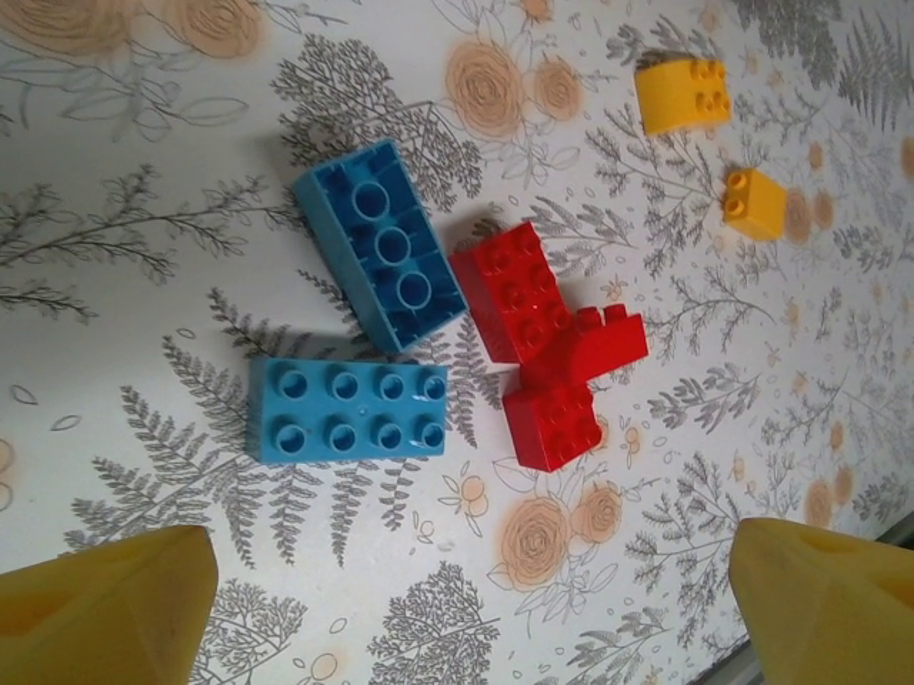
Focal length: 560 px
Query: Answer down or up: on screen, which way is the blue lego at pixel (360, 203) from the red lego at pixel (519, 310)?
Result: up
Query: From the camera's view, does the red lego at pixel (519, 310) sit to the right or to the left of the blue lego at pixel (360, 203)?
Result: right
